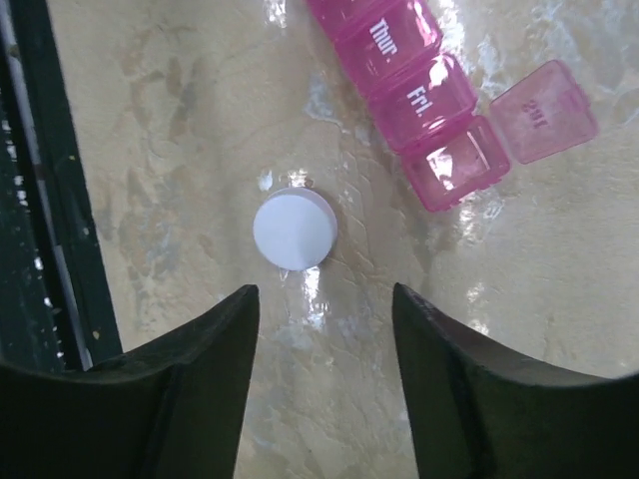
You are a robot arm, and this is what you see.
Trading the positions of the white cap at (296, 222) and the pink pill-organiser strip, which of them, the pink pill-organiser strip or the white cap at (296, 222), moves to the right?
the white cap
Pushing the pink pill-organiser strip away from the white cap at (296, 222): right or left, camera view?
right
